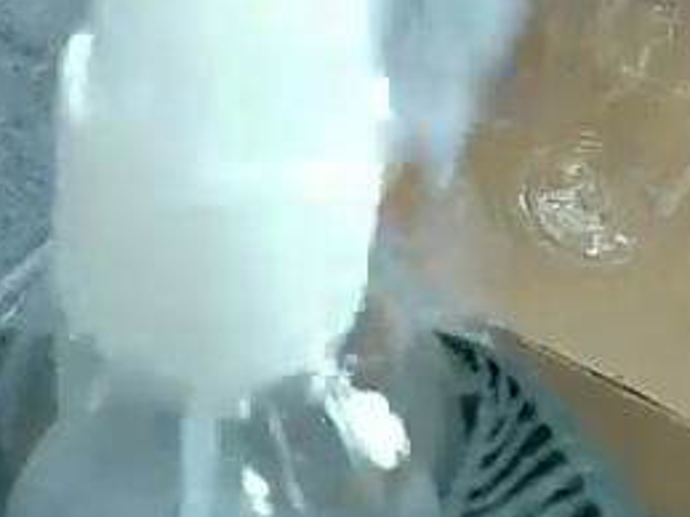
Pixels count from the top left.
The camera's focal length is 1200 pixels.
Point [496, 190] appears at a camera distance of 290mm.
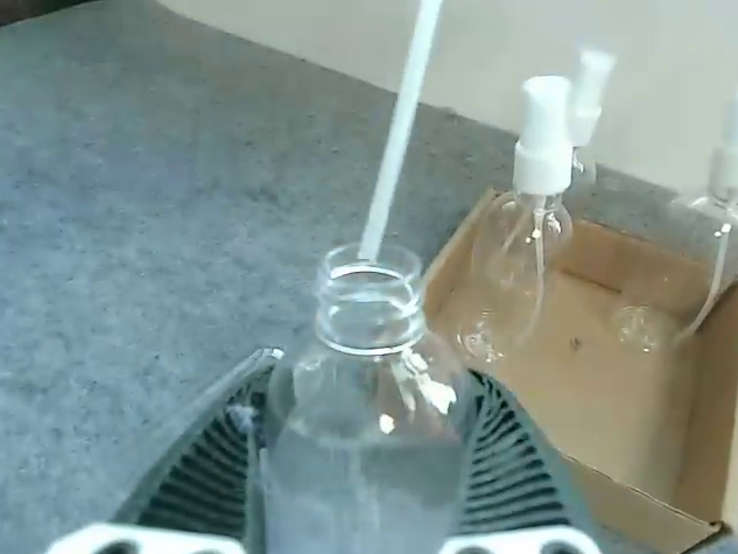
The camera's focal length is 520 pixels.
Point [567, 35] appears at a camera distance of 396mm.
